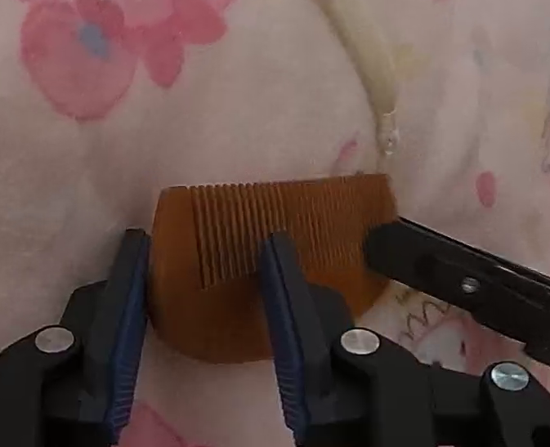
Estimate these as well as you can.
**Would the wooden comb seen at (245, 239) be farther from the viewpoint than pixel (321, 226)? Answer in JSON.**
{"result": false}

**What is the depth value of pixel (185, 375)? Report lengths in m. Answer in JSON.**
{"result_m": 0.115}

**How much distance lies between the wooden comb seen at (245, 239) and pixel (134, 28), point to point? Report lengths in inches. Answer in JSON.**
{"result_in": 2.4}

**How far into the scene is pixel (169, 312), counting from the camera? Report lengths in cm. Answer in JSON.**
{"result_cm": 11.2}

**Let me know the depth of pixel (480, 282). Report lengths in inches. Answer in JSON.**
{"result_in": 6.1}

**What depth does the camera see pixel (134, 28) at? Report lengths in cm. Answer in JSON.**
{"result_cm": 11.6}

